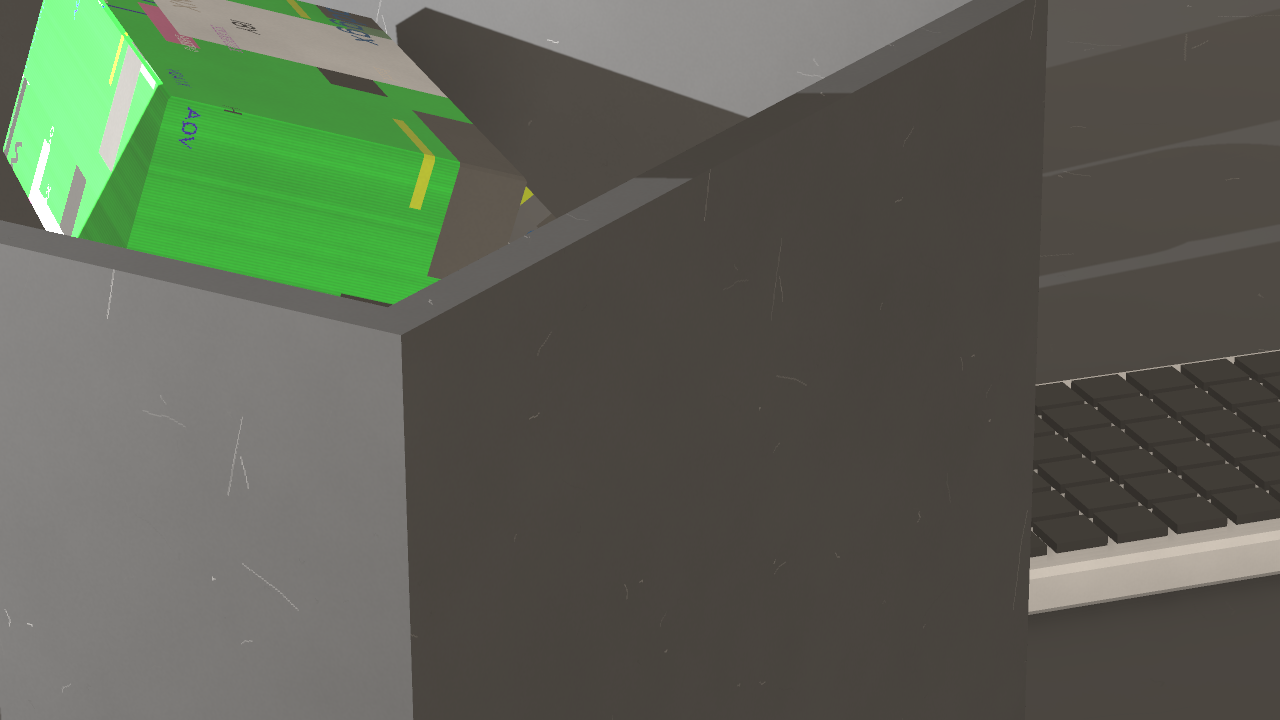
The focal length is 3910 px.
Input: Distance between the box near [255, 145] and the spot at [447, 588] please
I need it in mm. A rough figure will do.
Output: Straight line: 151 mm.
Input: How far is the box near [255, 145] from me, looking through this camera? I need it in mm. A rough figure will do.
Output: Depth: 846 mm.
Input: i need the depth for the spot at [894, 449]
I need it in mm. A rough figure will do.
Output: Roughly 886 mm.
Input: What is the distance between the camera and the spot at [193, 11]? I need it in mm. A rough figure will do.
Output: Maybe 936 mm.
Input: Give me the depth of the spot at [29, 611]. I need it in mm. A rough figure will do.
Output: 779 mm.
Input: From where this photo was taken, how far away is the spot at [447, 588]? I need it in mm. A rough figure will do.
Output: Somewhere near 734 mm.
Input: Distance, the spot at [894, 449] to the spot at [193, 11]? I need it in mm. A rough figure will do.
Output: Around 201 mm.
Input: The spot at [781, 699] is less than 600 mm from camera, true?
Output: no
